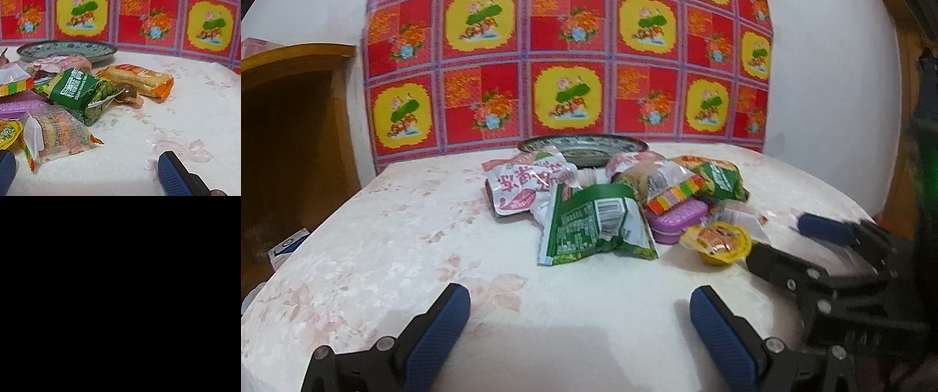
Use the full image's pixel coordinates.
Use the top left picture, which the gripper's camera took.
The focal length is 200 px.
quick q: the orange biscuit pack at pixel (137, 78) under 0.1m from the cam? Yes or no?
no
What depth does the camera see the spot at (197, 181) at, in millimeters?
86mm, roughly.
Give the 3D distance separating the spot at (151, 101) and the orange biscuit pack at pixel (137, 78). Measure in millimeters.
It's about 29mm.
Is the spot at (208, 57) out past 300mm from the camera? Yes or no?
yes
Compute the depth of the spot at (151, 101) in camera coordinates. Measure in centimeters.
Close to 21.1cm.
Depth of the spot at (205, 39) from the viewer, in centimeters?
Maybe 42.2cm.
